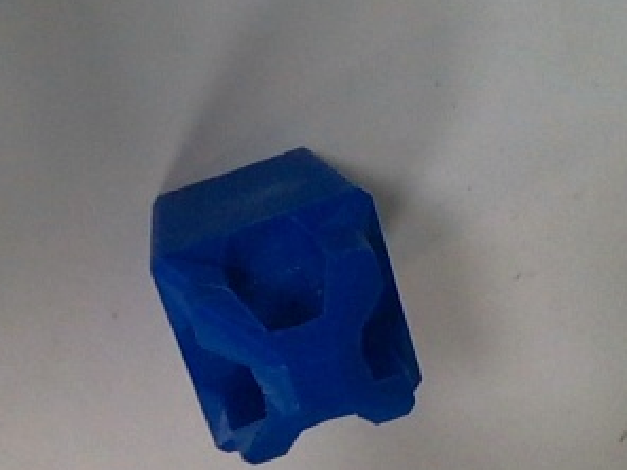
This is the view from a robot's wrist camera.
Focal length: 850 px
1. Find the real distance, not the image one, between the spot at pixel <473, 399> and the spot at pixel <615, 208>. Use m. Format: JSON
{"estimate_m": 0.069}
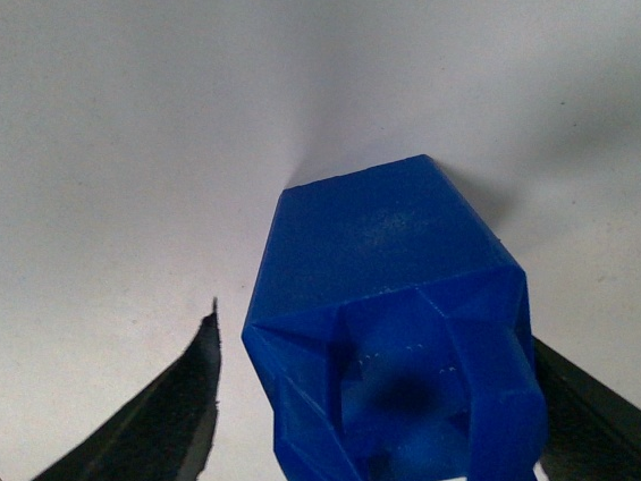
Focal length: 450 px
2. Find the real distance, not the image one, between the spot at pixel <401, 450> and the spot at pixel <41, 56>. Use m. Format: JSON
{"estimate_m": 0.129}
